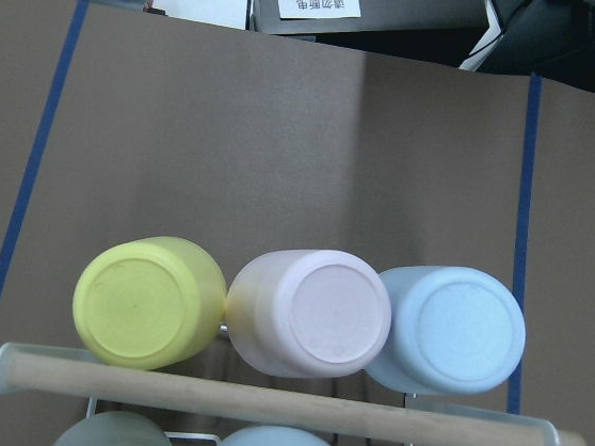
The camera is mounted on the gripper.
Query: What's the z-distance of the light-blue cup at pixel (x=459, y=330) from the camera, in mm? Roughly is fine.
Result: Approximately 222mm.
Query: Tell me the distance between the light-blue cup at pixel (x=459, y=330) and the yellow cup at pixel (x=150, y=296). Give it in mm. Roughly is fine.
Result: Close to 139mm.
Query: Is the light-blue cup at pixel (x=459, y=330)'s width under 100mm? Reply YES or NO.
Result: YES
